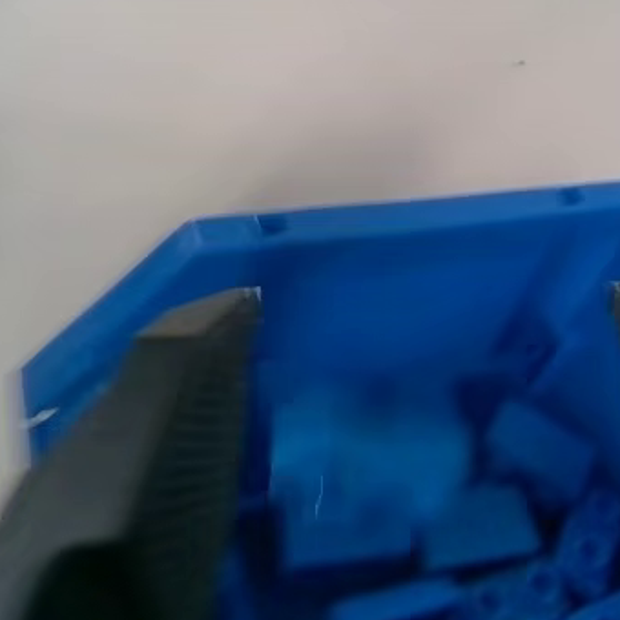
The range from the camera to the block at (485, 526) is 0.191 m.
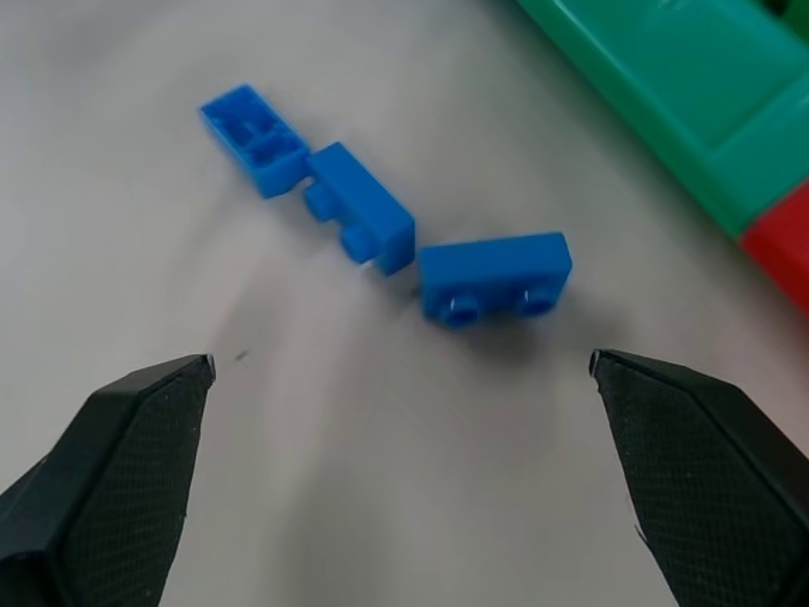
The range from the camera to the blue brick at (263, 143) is 0.146 m.
